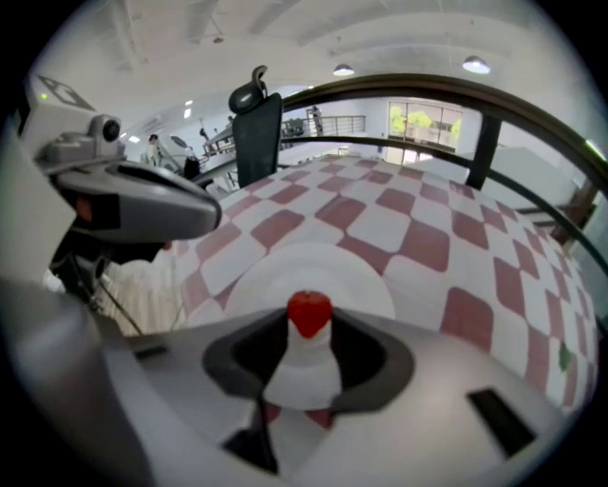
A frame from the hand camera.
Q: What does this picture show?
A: A wrist camera view of a gripper holding a small red object over a checkered tablecloth, in a bright indoor space with railings and a chair.
Q: Roughly how far is the small red strawberry at (310, 312) from pixel (178, 262) in the actual scene? Measure in inches.
A: 9.8
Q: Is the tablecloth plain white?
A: No, it's checkered.
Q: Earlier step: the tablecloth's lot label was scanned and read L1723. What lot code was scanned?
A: The scanned lot code was L1723.
